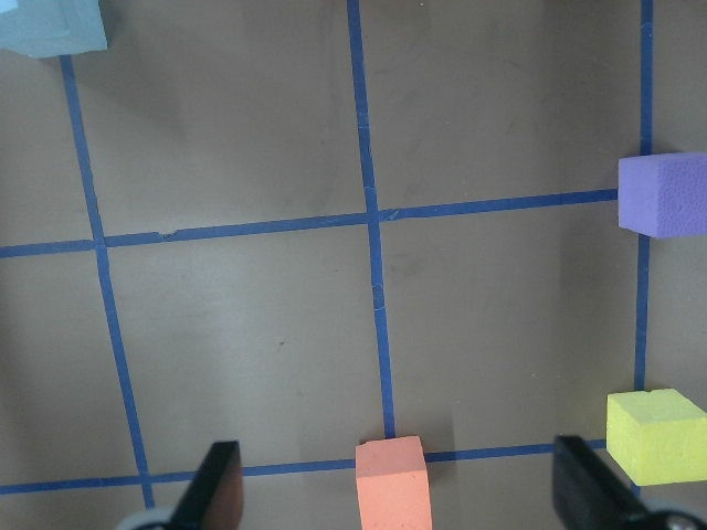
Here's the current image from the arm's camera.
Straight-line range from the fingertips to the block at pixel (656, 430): 366 mm.
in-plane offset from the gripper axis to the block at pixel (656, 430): Right: 238 mm / down: 109 mm.
